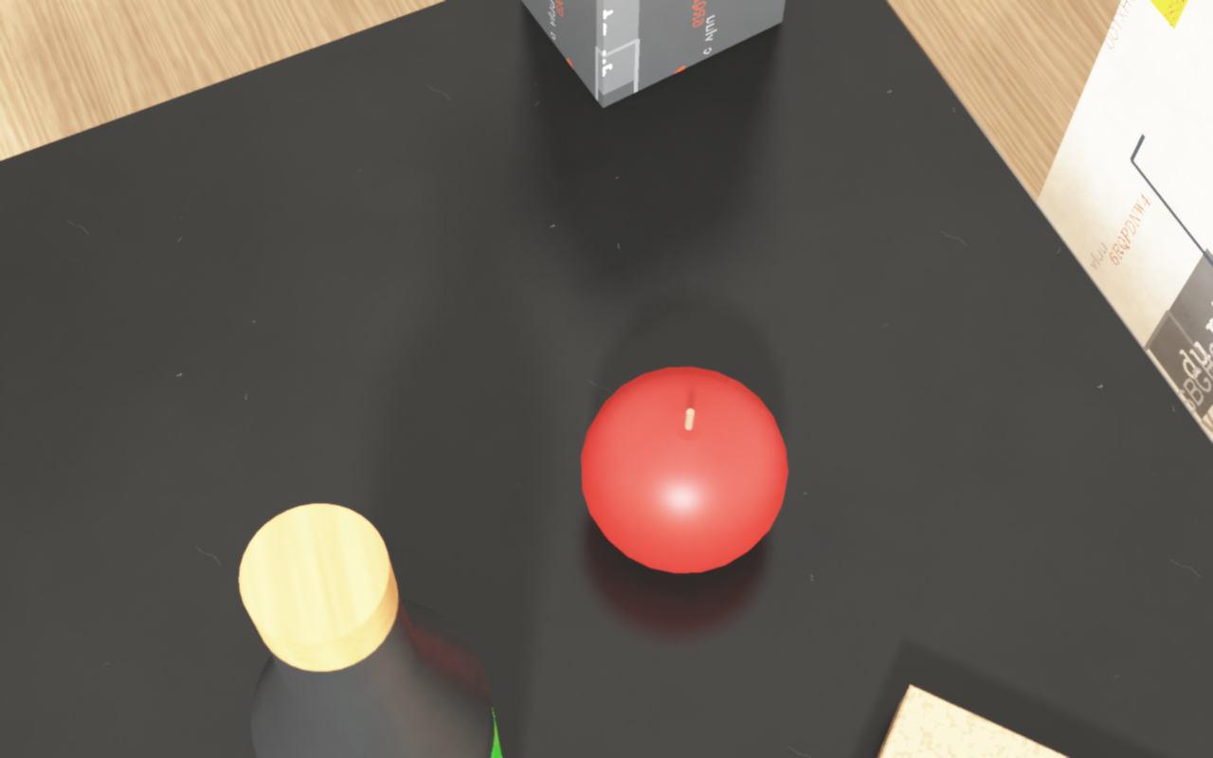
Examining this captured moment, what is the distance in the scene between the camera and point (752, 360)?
613 mm

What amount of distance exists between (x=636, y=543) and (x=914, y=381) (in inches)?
5.53

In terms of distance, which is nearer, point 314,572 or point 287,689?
point 314,572

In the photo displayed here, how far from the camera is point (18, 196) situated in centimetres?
64.6

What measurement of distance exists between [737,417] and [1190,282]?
616 millimetres

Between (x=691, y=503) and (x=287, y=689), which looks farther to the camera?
(x=691, y=503)

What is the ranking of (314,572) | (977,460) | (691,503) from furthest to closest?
(977,460), (691,503), (314,572)

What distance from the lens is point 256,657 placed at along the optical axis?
556 mm

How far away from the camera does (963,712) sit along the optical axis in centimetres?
52.4

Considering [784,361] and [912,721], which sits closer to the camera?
[912,721]

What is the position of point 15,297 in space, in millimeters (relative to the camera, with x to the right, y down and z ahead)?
(-229, -32, 624)

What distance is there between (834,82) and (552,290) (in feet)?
0.509

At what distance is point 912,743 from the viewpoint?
1.703ft

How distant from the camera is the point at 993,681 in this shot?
0.553m

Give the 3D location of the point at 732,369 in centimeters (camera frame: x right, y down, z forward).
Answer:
(4.8, -0.3, 61.1)

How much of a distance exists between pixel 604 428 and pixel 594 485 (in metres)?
0.019

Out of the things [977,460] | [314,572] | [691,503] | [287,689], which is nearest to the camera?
[314,572]

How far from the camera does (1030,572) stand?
0.572 meters

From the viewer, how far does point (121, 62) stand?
175.8 cm

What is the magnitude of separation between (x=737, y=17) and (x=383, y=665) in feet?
1.315

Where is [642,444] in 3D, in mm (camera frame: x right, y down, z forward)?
(12, 21, 526)

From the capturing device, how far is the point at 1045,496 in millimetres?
586
